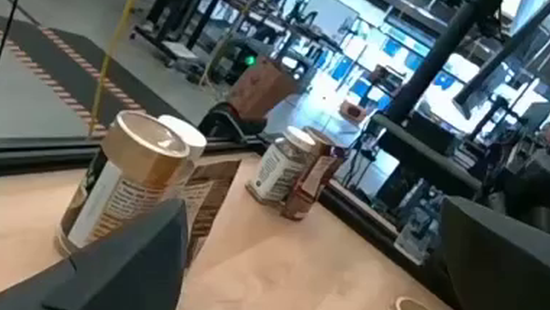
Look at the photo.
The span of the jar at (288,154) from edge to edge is 52 millimetres.
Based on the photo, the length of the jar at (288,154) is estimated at 109 millimetres.
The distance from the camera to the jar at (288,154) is 619 millimetres.
